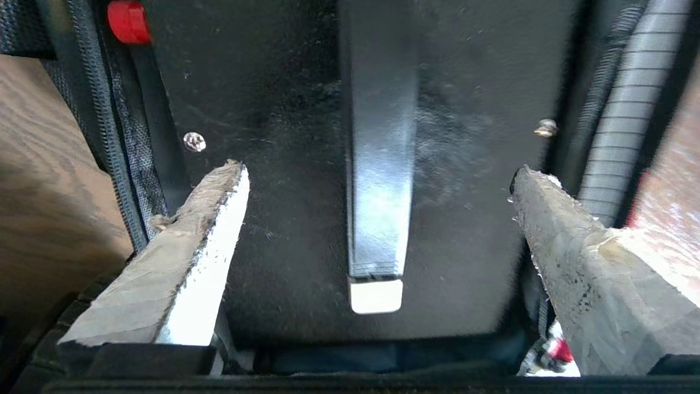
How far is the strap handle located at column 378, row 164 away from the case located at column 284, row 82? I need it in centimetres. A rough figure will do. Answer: 5 centimetres
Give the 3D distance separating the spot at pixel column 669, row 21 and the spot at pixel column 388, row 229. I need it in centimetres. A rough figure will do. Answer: 13 centimetres
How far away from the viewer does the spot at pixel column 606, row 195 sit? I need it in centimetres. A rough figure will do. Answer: 16 centimetres
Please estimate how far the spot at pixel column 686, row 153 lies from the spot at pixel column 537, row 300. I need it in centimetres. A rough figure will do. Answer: 25 centimetres
